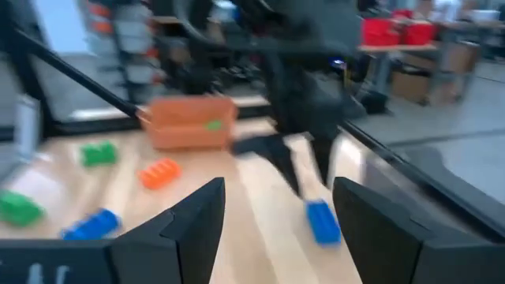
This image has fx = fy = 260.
Compared with the orange block at pixel column 160, row 173, which side is the blue block at pixel column 325, row 227 on in the image, left or right?
right

Is it at most 200 mm in a straight line from the gripper's fingertips to the green block at pixel column 21, row 212?
no

To get to the blue block at pixel column 325, row 227, does the orange block at pixel column 160, row 173 need to travel up or down in the frame?
down

